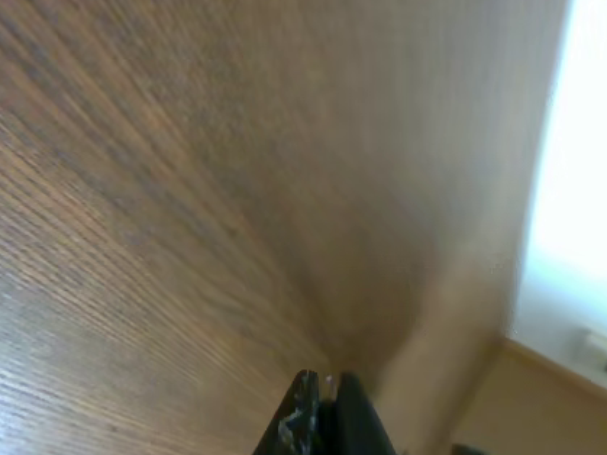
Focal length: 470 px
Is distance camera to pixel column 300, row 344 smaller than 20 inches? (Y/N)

Y

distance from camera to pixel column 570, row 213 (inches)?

Looks like 25.9 inches.

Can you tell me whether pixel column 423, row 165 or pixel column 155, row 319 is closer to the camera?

Pixel column 155, row 319 is closer.

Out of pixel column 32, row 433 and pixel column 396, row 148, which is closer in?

Pixel column 32, row 433 is nearer the lens.

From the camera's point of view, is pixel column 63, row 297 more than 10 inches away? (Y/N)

N

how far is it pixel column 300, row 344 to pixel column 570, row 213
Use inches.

approx 21.8 inches

